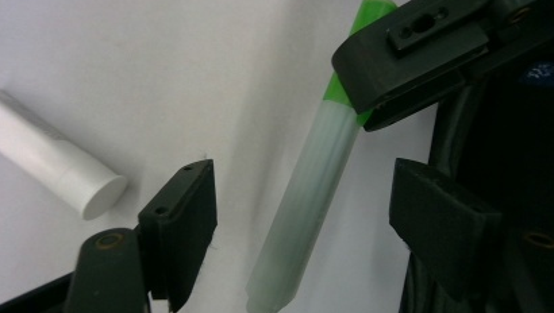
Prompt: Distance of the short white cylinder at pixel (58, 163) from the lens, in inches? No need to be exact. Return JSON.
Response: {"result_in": 5}

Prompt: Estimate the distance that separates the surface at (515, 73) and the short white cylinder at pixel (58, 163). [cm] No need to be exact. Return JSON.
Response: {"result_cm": 27}

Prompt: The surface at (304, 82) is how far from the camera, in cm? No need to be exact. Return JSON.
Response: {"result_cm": 17}

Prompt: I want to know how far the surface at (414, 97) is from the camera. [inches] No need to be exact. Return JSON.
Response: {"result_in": 4}

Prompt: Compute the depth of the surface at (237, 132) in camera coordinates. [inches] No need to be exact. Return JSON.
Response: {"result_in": 7}

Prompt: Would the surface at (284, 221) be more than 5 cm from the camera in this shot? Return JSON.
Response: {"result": true}

